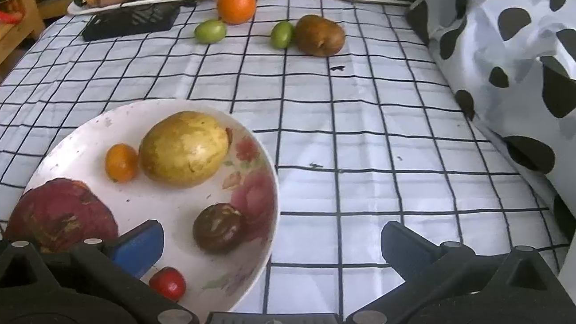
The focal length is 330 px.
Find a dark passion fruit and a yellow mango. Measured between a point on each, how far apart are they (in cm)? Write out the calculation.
Dark passion fruit: pixel (218, 227), depth ≈ 20.0 cm
Yellow mango: pixel (185, 147), depth ≈ 21.1 cm
Offset across the image ≈ 5.5 cm
Depth offset = 21.1 − 20.0 = 1.1 cm
Straight-line distance = √(offset across the image² + depth offset²) = √(5.5² + 1.1²) = 5.6 cm
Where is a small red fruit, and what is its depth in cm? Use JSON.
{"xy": [168, 283], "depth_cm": 17.9}
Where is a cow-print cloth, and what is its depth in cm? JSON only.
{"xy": [544, 34], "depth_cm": 27.1}
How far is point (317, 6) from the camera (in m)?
0.44
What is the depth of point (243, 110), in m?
0.31
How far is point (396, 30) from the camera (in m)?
0.40
